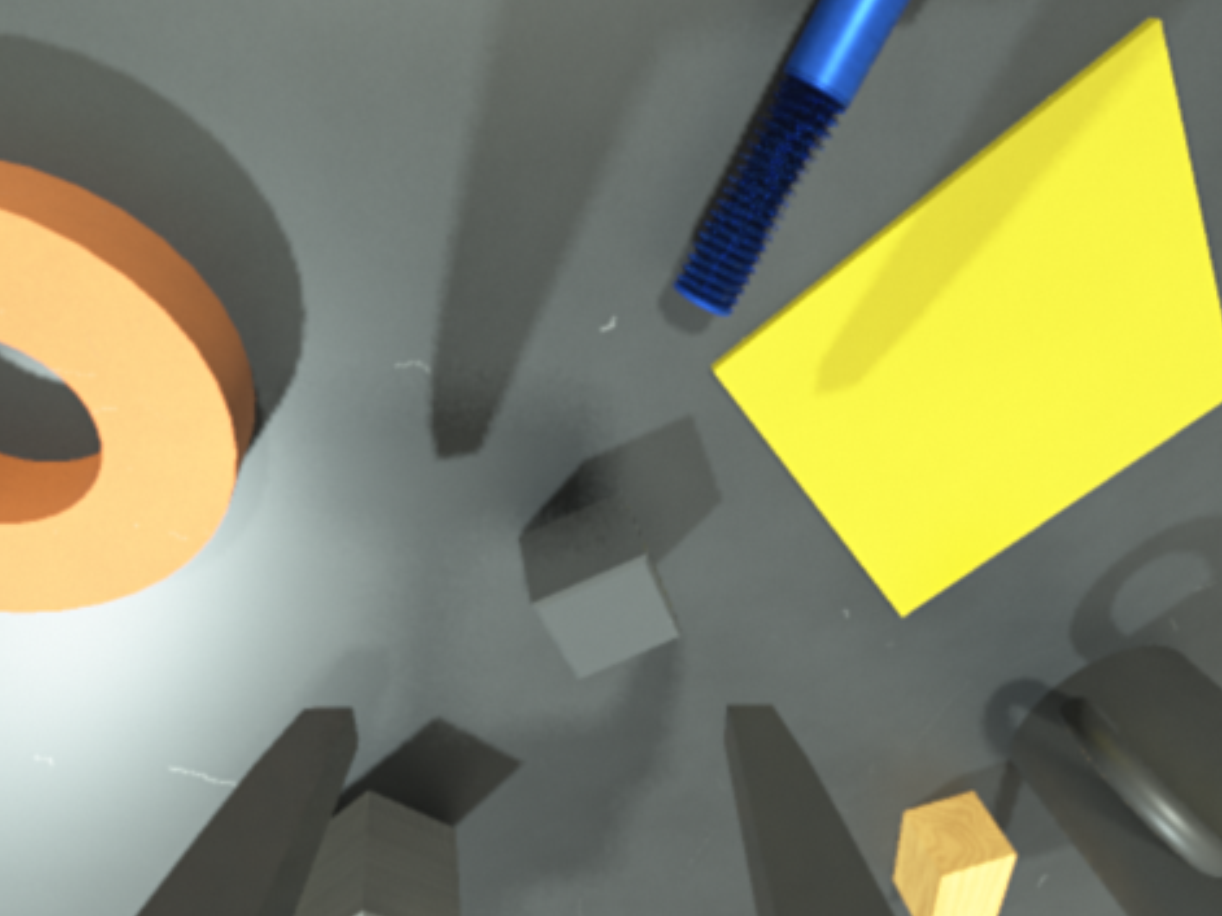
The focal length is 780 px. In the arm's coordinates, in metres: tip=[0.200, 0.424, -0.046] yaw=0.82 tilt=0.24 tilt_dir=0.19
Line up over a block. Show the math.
Block: at (598, 587)
Where the gripper would land: (513, 554)
Offset right in the image ≈ 0.014 m
Offset up in the image ≈ 0.009 m, after correcting for the viewing angle (in raw pixels, the point is below the landing spot)
Image right, in the arm's axes = (cos(yaw), sin(yaw)) = (cos(0.82), sin(0.82)) = (0.682, 0.731)
Image up, in the arm's axes = (-sin(yaw), cos(yaw)) = (-0.731, 0.682)
Move = offset right * image right + offset up * image up = 0.014 * (0.682, 0.731) + 0.009 * (-0.731, 0.682) = (0.003, 0.016) m
New position = tip + move = (0.200, 0.424) + (0.003, 0.016) = (0.203, 0.440) m
Length of the move = sqrt(0.003^2 + 0.016^2) = 0.016 m
Lined up before the move (within 0.02 m)? 0.016 < 0.02, so yes
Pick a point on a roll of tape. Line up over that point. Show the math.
Roll of tape: at (40, 299)
Where the gripper would land: (513, 554)
Offset right in the image ≈ -0.061 m
Offset up in the image ≈ 0.067 m
Image right, in the arm's axes = (cos(yaw), sin(yaw)) = (cos(0.82), sin(0.82)) = (0.682, 0.731)
Image up, in the arm's axes = (-sin(yaw), cos(yaw)) = (-0.731, 0.682)
Move = offset right * image right + offset up * image up = -0.061 * (0.682, 0.731) + 0.067 * (-0.731, 0.682) = (-0.091, 0.001) m
New position = tip + move = (0.200, 0.424) + (-0.091, 0.001) = (0.109, 0.425) m
Length of the move = sqrt((-0.091)^2 + 0.001^2) = 0.091 m
Lined up before the move (within 0.02 m)? 0.091 >= 0.02, so no
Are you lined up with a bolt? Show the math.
Bolt: at (834, 68)
Where the gripper would land: (513, 554)
Offset right in the image ≈ 0.051 m
Offset up in the image ≈ 0.095 m
Image right, in the arm's axes = (cos(yaw), sin(yaw)) = (cos(0.82), sin(0.82)) = (0.682, 0.731)
Image up, in the arm's axes = (-sin(yaw), cos(yaw)) = (-0.731, 0.682)
Move = offset right * image right + offset up * image up = 0.051 * (0.682, 0.731) + 0.095 * (-0.731, 0.682) = (-0.035, 0.102) m
New position = tip + move = (0.200, 0.424) + (-0.035, 0.102) = (0.165, 0.526) m
Length of the move = sqrt((-0.035)^2 + 0.102^2) = 0.108 m
Lined up (within 0.02 m)? 0.108 >= 0.02, so no
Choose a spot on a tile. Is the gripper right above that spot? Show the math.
Tile: at (1002, 336)
Where the gripper would land: (513, 554)
Offset right in the image ≈ 0.106 m
Offset up in the image ≈ 0.044 m
Image right, in the arm's axes = (cos(yaw), sin(yaw)) = (cos(0.82), sin(0.82)) = (0.682, 0.731)
Image up, in the arm's axes = (-sin(yaw), cos(yaw)) = (-0.731, 0.682)
Move = offset right * image right + offset up * image up = 0.106 * (0.682, 0.731) + 0.044 * (-0.731, 0.682) = (0.040, 0.107) m
New position = tip + move = (0.200, 0.424) + (0.040, 0.107) = (0.240, 0.531) m
Length of the move = sqrt(0.040^2 + 0.107^2) = 0.114 m
Lined up (within 0.02 m)? 0.114 >= 0.02, so no
